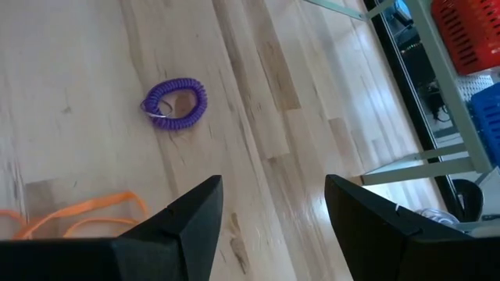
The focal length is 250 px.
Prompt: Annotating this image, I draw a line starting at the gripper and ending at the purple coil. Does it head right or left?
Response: Left

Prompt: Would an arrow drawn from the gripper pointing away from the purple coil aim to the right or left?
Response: Right

